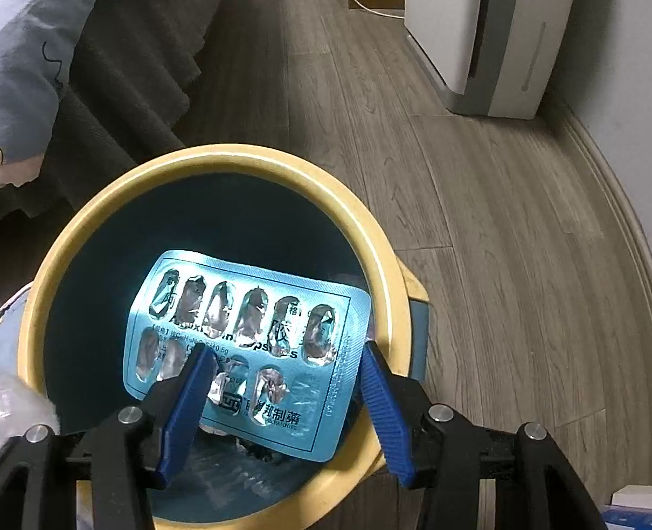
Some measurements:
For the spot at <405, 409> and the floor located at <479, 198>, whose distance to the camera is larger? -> The floor located at <479, 198>.
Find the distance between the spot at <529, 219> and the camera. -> 19.6 inches.
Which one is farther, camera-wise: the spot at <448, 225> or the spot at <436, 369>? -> The spot at <448, 225>.
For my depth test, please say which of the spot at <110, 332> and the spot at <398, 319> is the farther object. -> The spot at <110, 332>.
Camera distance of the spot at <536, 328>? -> 16.3 inches.
